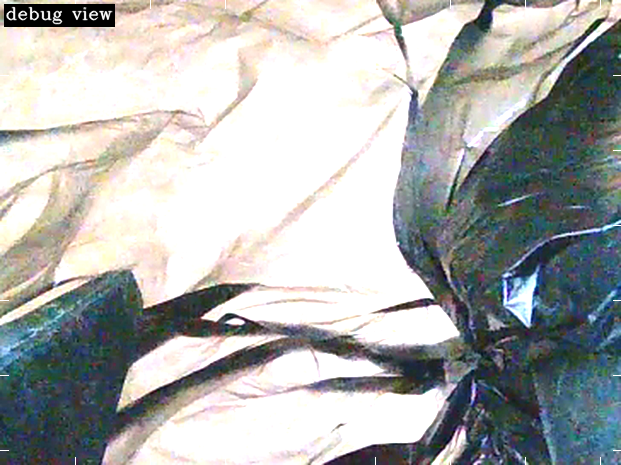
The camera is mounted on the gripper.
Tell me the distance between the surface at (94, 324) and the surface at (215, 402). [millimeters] 66 mm
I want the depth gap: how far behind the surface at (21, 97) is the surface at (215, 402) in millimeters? 54 mm
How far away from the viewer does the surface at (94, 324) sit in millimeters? 126 mm
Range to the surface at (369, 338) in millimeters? 205 mm
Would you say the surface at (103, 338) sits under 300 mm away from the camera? yes
